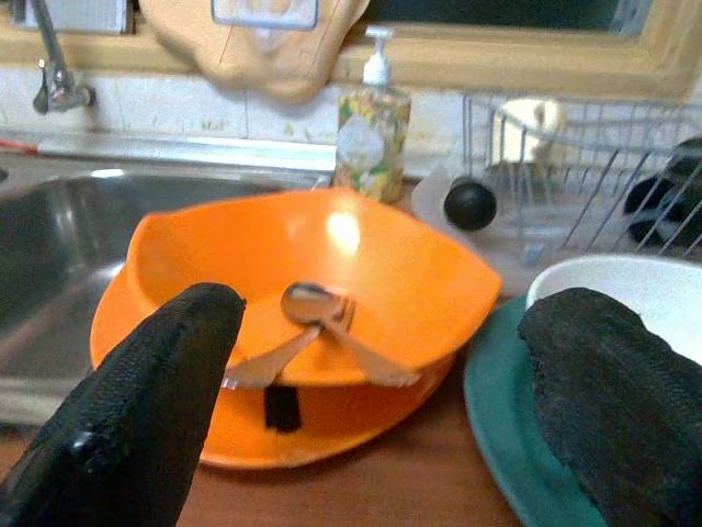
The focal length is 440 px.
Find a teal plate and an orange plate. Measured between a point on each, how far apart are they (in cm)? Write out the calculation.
Teal plate: pixel (540, 488), depth ~ 17.1 cm
Orange plate: pixel (422, 290), depth ~ 26.6 cm
Offset across the image ~ 7.6 cm
Depth offset = 26.6 - 17.1 = 9.5 cm
Distance = sqrt(offset across the image**2 + depth offset**2) = sqrt(7.6**2 + 9.5**2) = 12.2 cm
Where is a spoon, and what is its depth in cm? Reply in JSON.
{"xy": [308, 302], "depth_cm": 28.2}
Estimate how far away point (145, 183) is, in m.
0.562
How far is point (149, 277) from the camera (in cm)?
22.5
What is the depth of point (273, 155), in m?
0.600
